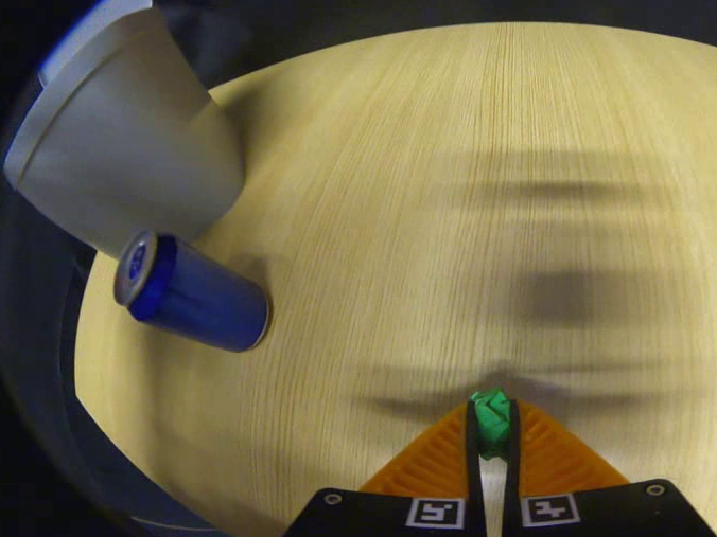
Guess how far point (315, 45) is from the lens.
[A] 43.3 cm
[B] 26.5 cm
[A]
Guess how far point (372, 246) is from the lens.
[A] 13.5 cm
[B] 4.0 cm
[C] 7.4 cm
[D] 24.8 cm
[D]
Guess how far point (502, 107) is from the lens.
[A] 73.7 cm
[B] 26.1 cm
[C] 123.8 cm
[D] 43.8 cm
[B]
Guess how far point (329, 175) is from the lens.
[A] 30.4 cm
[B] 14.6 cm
[A]
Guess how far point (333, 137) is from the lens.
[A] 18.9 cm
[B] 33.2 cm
[B]
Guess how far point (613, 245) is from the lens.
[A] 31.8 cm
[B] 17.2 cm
[B]
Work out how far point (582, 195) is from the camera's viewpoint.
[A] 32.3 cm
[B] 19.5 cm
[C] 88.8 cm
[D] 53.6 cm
[B]
